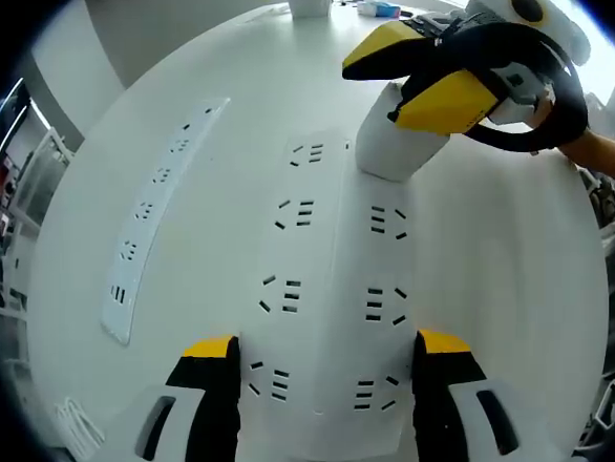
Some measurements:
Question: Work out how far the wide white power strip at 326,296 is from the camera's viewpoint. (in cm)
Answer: 10.1

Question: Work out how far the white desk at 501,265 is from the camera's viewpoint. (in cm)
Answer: 12.2

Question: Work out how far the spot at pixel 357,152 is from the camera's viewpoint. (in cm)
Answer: 12.5

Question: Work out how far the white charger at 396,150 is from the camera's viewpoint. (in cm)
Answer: 10.2

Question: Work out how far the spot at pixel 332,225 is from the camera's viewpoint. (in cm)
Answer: 11.7

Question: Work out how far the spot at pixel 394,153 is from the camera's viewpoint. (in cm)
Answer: 10.5

